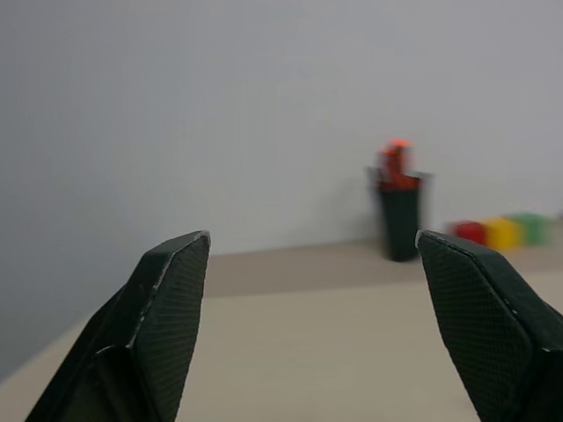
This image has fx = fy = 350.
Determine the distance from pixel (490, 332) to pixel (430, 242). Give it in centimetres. 3.2
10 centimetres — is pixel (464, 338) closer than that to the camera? yes
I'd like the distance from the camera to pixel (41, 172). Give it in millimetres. 796
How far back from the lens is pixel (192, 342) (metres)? 0.085
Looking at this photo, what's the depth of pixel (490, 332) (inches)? 2.6
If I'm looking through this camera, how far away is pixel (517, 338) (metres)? 0.060
